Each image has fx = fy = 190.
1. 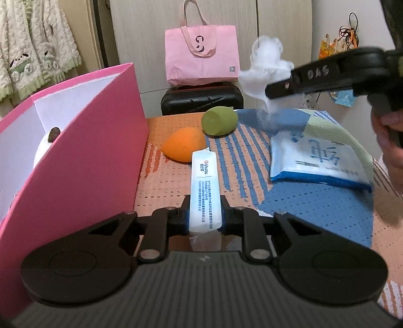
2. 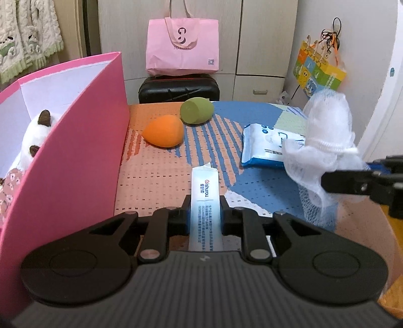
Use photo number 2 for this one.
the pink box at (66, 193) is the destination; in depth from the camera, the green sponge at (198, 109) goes closer
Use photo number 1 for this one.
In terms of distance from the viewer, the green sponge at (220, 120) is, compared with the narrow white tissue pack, farther.
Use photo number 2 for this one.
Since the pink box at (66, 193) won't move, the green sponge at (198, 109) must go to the left in the image to meet it.
